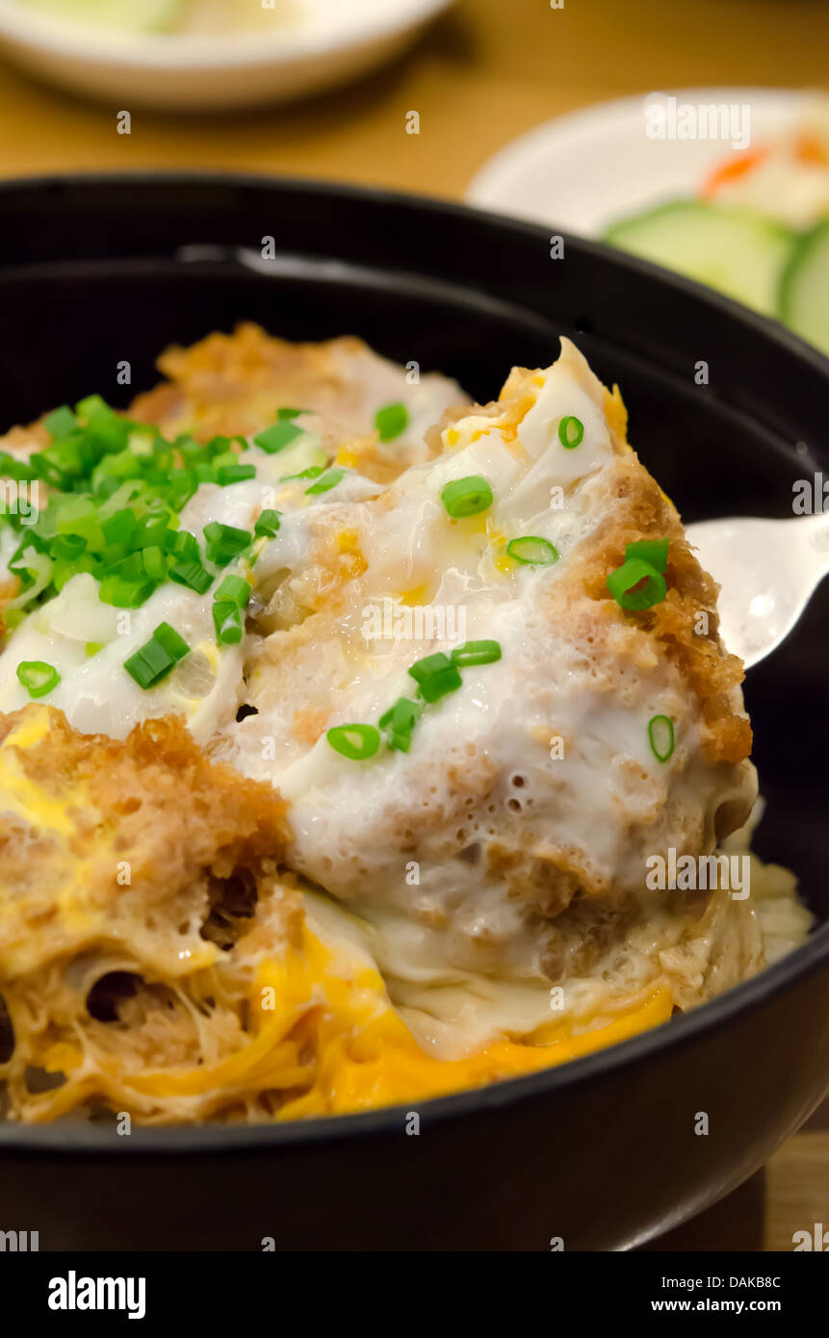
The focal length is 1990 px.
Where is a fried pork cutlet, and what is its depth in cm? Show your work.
Position in the image: (518, 704)
Edge pixels: (470, 966), (567, 346)
Size in the image = sqrt((567 - 470)^2 + (966 - 346)^2) = 628 px
Physical size: about 8.5 cm
Depth = focal length * physical size / size in the image = 1990 * 8.5 / 628 = 26.9 cm
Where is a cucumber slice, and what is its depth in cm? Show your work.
Position in the image: (712, 247)
Edge pixels: (615, 223), (783, 268)
Size in the image = sqrt((783 - 615)^2 + (268 - 223)^2) = 174 px
Physical size: about 3.7 cm
Depth = focal length * physical size / size in the image = 1990 * 3.7 / 174 = 42.3 cm
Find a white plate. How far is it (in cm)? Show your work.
Position in the image: (616, 158)
Edge pixels: (469, 201), (807, 102)
Size in the image = sqrt((807 - 469)^2 + (201 - 102)^2) = 352 px
Physical size: about 8.1 cm
Depth = focal length * physical size / size in the image = 1990 * 8.1 / 352 = 45.8 cm
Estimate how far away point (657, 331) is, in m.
0.329
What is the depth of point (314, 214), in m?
0.342
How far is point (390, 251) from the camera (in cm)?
34.3
